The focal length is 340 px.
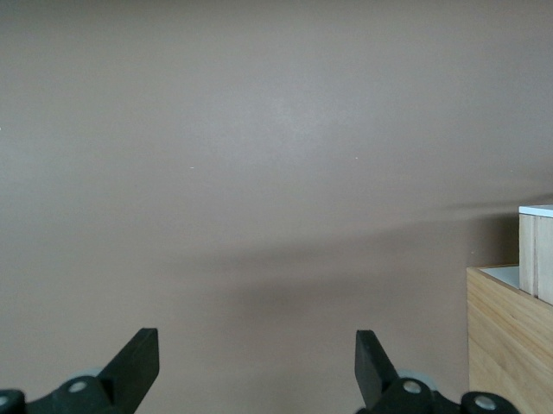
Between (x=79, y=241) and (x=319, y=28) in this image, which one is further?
(x=79, y=241)

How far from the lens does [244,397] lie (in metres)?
0.621

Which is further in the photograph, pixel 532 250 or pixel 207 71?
pixel 207 71

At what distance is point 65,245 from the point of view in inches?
23.30

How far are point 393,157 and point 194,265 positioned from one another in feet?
1.273

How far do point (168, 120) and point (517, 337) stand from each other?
0.619 metres

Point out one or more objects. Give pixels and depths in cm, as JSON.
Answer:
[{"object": "box", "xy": [509, 336], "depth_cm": 47.6}]

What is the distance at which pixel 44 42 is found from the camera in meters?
0.549

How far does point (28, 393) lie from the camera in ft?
2.059

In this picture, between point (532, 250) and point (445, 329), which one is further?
point (445, 329)

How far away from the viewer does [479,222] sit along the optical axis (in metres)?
0.569

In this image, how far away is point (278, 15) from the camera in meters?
0.532

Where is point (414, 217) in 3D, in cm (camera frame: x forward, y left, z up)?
(56.9, -23.0, -1.2)

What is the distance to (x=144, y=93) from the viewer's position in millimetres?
555

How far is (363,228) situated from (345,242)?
4.0 cm

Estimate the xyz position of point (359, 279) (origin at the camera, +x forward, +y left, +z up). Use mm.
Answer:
(585, -140, -120)

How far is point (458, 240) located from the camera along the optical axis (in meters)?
0.574

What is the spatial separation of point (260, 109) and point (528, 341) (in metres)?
0.507
